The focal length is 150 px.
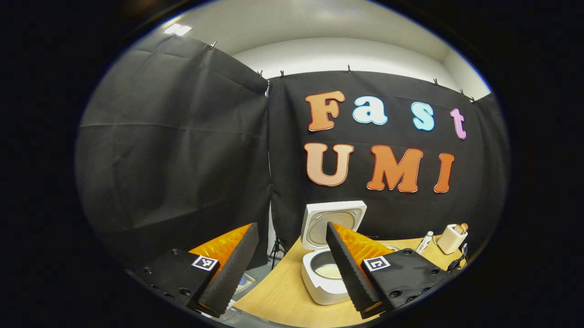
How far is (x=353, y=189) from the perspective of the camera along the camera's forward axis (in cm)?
84.3

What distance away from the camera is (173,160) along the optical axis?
0.455 m

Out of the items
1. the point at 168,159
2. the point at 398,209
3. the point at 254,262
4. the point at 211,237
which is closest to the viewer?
the point at 168,159

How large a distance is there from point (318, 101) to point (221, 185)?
0.837 m

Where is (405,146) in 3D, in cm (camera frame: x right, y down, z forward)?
(69.8, -11.8, 70.1)

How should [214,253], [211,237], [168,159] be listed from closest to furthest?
[214,253] < [168,159] < [211,237]

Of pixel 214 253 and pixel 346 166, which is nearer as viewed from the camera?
pixel 214 253

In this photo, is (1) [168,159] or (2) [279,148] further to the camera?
(2) [279,148]

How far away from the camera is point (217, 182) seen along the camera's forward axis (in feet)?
2.214

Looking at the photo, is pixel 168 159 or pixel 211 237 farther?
pixel 211 237

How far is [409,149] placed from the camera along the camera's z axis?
0.686 m

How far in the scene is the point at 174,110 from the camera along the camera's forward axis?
0.431m

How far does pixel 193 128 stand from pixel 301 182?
0.791m

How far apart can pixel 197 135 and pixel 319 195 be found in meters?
0.820

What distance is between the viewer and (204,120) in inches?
23.17

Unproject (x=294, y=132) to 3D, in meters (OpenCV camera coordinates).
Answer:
(0.008, -0.254, 1.033)

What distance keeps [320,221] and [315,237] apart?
0.096 m

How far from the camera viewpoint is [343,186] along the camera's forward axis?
0.867m

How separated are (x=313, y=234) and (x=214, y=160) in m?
0.599

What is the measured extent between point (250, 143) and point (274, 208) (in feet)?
2.037

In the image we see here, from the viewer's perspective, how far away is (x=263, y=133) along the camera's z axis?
105.8 centimetres

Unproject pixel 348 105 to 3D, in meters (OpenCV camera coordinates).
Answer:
(0.356, -0.423, 0.824)

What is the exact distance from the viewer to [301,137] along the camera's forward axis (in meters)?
0.967
